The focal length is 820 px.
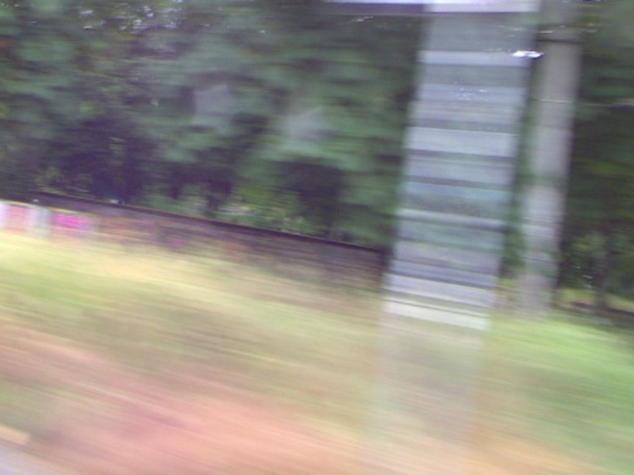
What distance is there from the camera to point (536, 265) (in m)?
13.7

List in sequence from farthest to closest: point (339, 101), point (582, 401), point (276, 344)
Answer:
1. point (339, 101)
2. point (582, 401)
3. point (276, 344)

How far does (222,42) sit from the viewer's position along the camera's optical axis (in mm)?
11808

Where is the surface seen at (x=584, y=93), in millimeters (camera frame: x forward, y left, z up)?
(15636, -4560, 2465)

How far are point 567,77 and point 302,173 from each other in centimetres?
1230

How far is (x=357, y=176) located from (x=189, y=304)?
22.6ft

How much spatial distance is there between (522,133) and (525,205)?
1077 millimetres

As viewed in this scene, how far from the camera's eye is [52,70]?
14.7 meters

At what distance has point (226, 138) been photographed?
12.4 m

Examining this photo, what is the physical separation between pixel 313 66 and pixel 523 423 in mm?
7376

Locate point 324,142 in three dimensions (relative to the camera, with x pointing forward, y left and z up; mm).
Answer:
(11912, -61, 1315)

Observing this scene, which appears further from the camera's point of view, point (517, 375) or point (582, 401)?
point (517, 375)

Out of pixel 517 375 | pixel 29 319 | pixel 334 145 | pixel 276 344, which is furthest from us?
pixel 334 145

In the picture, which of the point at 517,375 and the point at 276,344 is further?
the point at 517,375

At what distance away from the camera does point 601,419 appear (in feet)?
20.9

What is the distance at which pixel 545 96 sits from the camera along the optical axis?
611 inches

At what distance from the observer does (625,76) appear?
608 inches

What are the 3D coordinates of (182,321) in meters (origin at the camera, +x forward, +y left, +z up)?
(5.49, 0.91, -0.54)

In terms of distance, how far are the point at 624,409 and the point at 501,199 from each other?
23.2 feet

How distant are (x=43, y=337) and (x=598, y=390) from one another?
389 centimetres

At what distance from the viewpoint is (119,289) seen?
5593 mm

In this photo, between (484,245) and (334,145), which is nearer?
(334,145)

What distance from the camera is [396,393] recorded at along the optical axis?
19.1 feet
